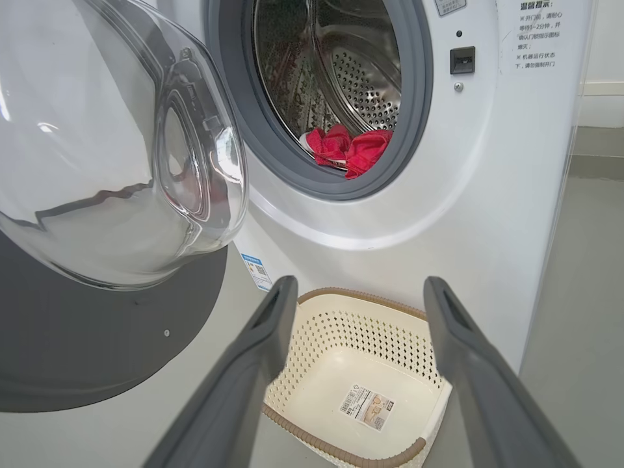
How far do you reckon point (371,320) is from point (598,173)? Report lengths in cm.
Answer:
76.7 cm
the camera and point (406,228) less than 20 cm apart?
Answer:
Nope
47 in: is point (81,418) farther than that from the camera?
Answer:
Nope
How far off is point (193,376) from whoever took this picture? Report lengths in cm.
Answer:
65.7 cm
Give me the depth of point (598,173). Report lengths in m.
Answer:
0.760 m
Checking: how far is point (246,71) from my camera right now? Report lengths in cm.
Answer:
50.2 cm
